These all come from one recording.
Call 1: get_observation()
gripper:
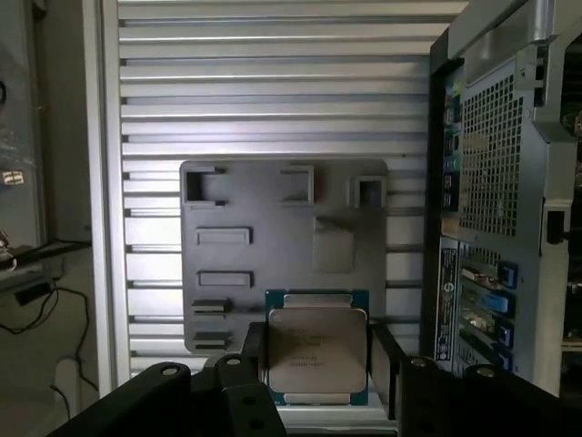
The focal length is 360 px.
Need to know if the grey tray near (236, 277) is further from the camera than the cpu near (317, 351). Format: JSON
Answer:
{"result": true}
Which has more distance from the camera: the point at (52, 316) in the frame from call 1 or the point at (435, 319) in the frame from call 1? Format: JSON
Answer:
{"result": "point at (52, 316) in the frame from call 1"}
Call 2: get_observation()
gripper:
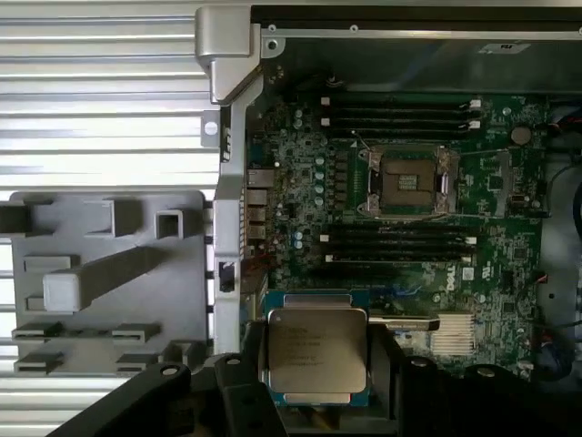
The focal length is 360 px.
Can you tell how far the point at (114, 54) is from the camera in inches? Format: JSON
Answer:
{"result_in": 15}
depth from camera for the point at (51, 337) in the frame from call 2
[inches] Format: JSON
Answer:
{"result_in": 15}
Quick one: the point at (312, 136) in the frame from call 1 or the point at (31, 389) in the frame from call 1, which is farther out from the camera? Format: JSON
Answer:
{"result": "point at (31, 389) in the frame from call 1"}
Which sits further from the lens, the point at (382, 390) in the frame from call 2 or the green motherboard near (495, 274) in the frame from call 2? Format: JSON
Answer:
{"result": "green motherboard near (495, 274) in the frame from call 2"}
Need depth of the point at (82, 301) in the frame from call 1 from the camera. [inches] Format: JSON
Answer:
{"result_in": 49}
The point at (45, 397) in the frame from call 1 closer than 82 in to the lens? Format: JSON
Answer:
{"result": true}
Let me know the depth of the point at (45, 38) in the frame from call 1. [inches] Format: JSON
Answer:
{"result_in": 46}
